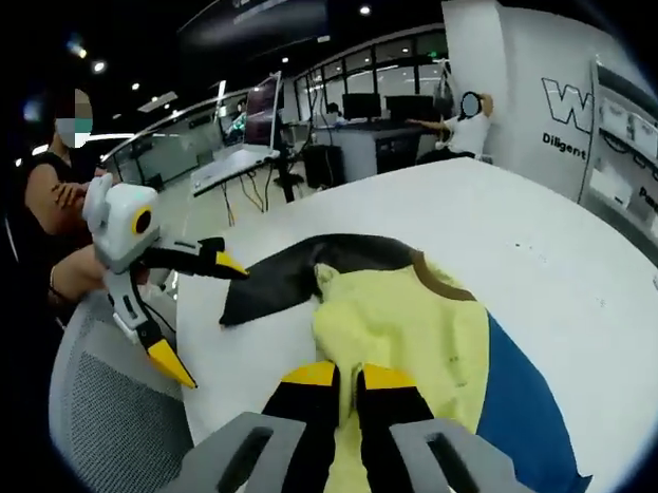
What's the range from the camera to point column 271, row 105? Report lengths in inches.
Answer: 20.1 in
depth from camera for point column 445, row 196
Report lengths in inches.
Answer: 20.1 in
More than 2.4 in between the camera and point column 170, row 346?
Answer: yes
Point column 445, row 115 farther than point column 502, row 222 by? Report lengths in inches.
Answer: 58.8 in
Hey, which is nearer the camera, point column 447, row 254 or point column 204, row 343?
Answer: point column 204, row 343
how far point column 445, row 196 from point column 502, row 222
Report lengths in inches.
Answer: 6.6 in
